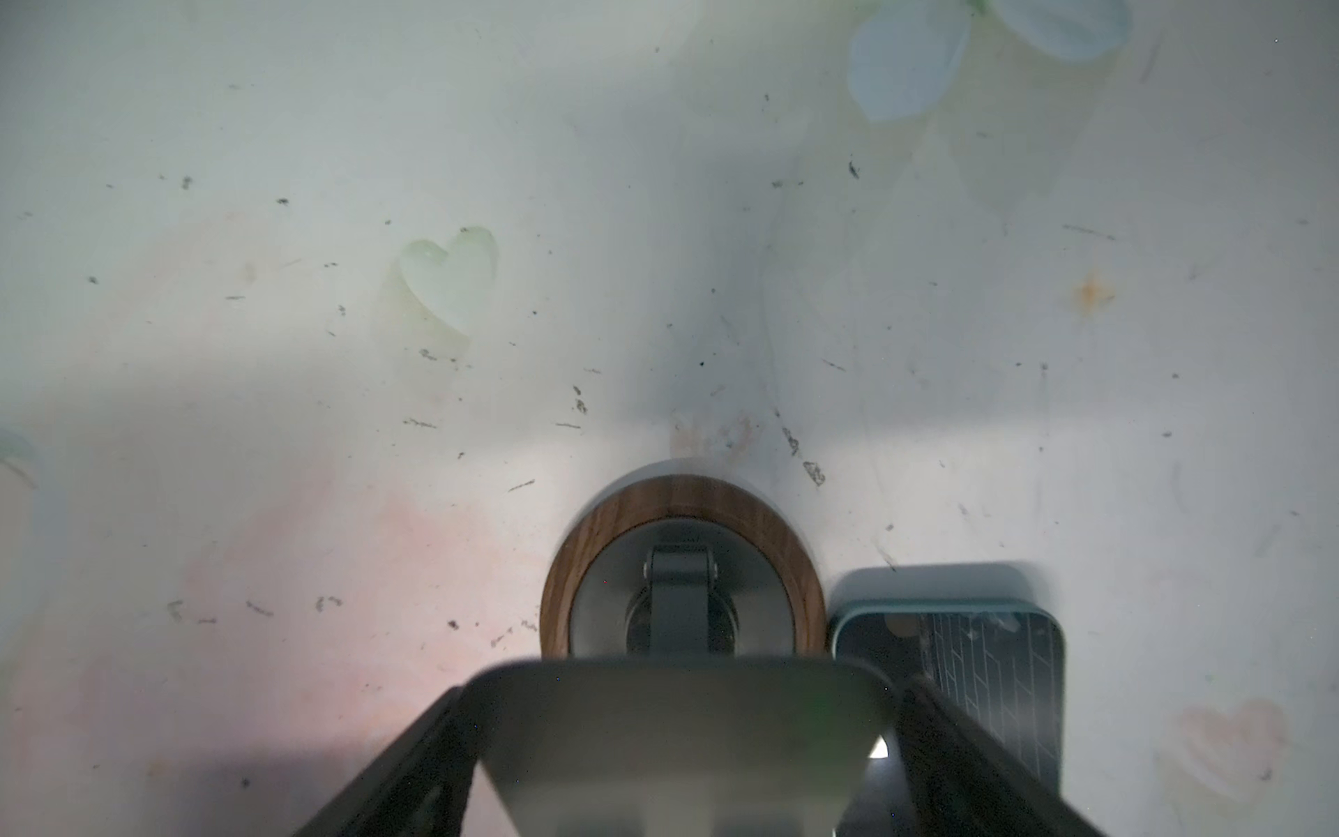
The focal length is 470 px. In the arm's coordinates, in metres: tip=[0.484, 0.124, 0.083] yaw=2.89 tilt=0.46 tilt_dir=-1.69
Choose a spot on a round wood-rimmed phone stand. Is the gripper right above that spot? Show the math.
Round wood-rimmed phone stand: at (681, 572)
Going straight down, the gripper lands at: (675, 706)
Offset right in the image ~ -0.001 m
Offset up in the image ~ 0.013 m
Image right, in the arm's axes = (cos(yaw), sin(yaw)) = (cos(2.89), sin(2.89)) = (-0.969, 0.249)
Image up, in the arm's axes = (-sin(yaw), cos(yaw)) = (-0.249, -0.969)
Move = offset right * image right + offset up * image up = -0.001 * (-0.969, 0.249) + 0.013 * (-0.249, -0.969) = (-0.002, -0.013) m
Target = tip + move = (0.484, 0.124) + (-0.002, -0.013) = (0.482, 0.111) m
Distance to move = sqrt((-0.002)**2 + (-0.013)**2) = 0.013 m
Lined up (within 0.02 m)? 0.013 < 0.02, so yes
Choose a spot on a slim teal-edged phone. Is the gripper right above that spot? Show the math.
Slim teal-edged phone: at (971, 674)
Going straight down, the gripper lands at: (675, 706)
Offset right in the image ~ 0.090 m
Offset up in the image ~ -0.020 m, ignoring height (the point only appears above the landing spot because of the viewpoint)
Image right, in the arm's axes = (cos(yaw), sin(yaw)) = (cos(2.89), sin(2.89)) = (-0.969, 0.249)
Image up, in the arm's axes = (-sin(yaw), cos(yaw)) = (-0.249, -0.969)
Move = offset right * image right + offset up * image up = 0.090 * (-0.969, 0.249) + (-0.020) * (-0.249, -0.969) = (-0.082, 0.042) m
Target = tip + move = (0.484, 0.124) + (-0.082, 0.042) = (0.402, 0.166) m
Distance to move = sqrt((-0.082)**2 + 0.042**2) = 0.092 m
Lined up (within 0.02 m)? 0.092 >= 0.02, so no
